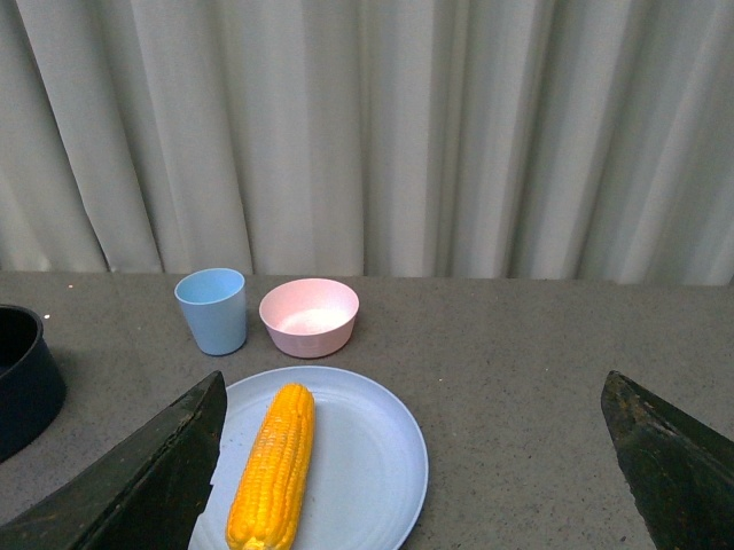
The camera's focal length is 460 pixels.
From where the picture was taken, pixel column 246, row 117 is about 59.7 centimetres away.
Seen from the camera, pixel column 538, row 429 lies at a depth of 44.1 centimetres.
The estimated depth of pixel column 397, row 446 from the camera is 41.0 centimetres.
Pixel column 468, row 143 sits 63.1 centimetres from the camera.
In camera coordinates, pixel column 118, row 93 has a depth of 59.3 centimetres.
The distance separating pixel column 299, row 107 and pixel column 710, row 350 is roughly 57.9 centimetres.
